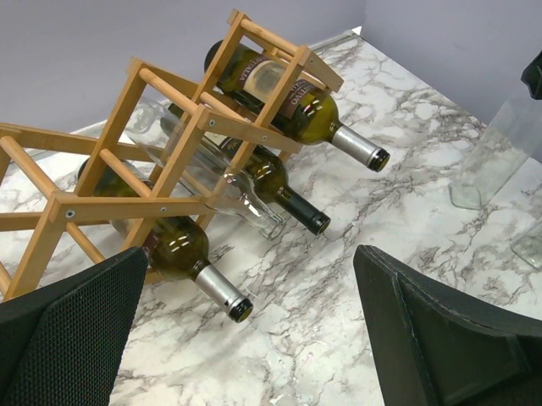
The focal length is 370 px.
From the fingertips, the distance to the dark green bottle at 265,168 comes to 13.6 inches.
Compared with the fingertips, the wine bottle at 175,245 sits off to the side by 3.8 inches left.
The straight-line distance between the gripper tips and the wine rack at 215,114 is 9.3 inches.
